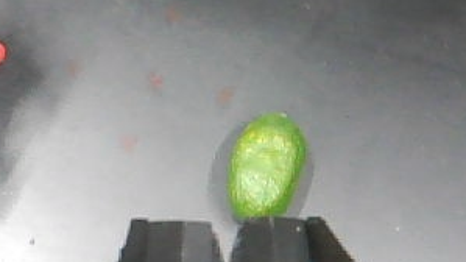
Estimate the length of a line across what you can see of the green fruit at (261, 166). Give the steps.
Real size ~ 5.5 cm
Edges: (228, 166), (306, 166)
Size in the image = 306 - 228 = 78 px
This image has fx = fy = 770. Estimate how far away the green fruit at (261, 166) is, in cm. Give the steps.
Depth = focal length * real size / size in the image = 770 * 5.5 / 78 = 54.3 cm
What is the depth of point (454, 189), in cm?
57.9
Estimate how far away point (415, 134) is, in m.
0.595
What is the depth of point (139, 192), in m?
0.568
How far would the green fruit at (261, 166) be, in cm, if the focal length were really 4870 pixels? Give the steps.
Depth = focal length * real size / size in the image = 4870 * 5.5 / 78 = 343.4 cm
